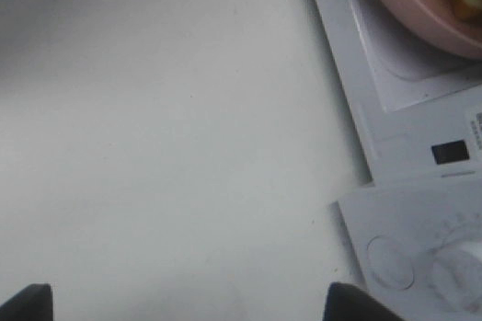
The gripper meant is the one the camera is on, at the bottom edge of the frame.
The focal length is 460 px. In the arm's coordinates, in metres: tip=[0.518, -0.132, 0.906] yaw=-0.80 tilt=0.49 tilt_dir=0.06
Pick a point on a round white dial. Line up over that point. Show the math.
Round white dial: at (466, 271)
Going straight down, the gripper lands at: (92, 250)
Offset right in the image ≈ 0.161 m
Offset up in the image ≈ -0.003 m
Image right, in the arm's axes = (cos(yaw), sin(yaw)) = (cos(-0.80), sin(-0.80)) = (0.697, -0.717)
Image up, in the arm's axes = (-sin(yaw), cos(yaw)) = (0.717, 0.697)
Move = offset right · image right + offset up · image up = 0.161 · (0.697, -0.717) + (-0.003) · (0.717, 0.697) = (0.110, -0.118) m
New position = tip + move = (0.518, -0.132) + (0.110, -0.118) = (0.628, -0.250) m
Length of the move = √(0.110² + (-0.118)²) = 0.161 m
Lined up already (within 0.02 m)? 0.161 ≥ 0.02, so no
